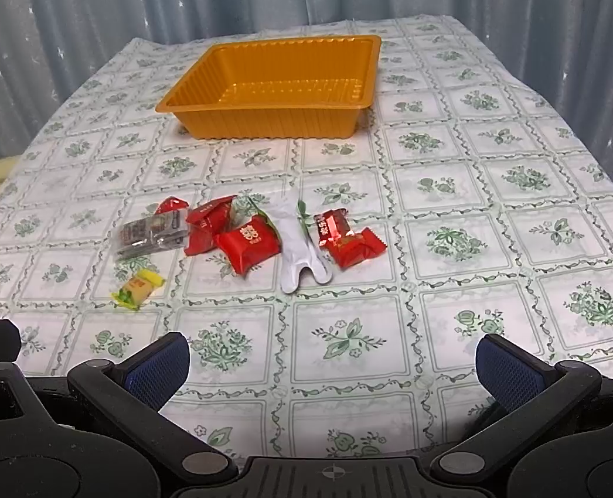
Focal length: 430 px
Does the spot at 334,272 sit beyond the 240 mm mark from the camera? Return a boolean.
True

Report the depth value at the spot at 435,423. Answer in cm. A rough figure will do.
Roughly 26 cm.

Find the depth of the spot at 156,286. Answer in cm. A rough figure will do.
Somewhere near 39 cm.

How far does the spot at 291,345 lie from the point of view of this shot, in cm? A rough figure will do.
The spot at 291,345 sits about 33 cm away.

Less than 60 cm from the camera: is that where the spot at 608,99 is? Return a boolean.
False

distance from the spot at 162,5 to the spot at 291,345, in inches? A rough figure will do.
Looks like 37 in.

